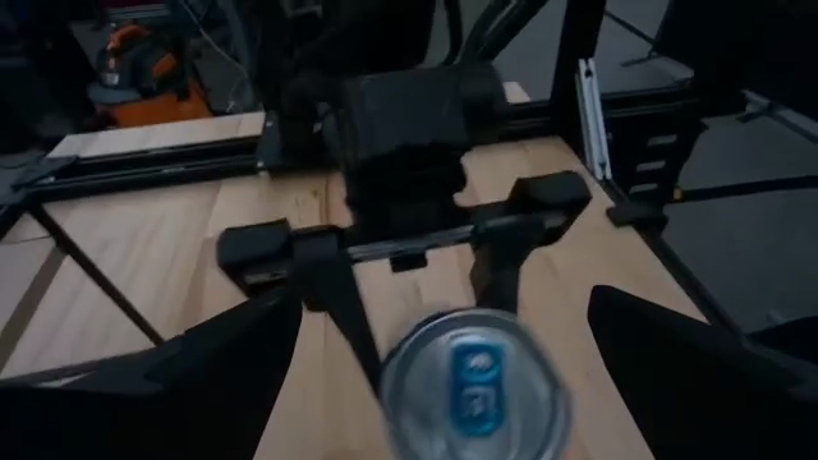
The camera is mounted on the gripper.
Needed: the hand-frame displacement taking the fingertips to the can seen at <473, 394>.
Right: 0.8 cm; down: 2.8 cm; back: 0.1 cm

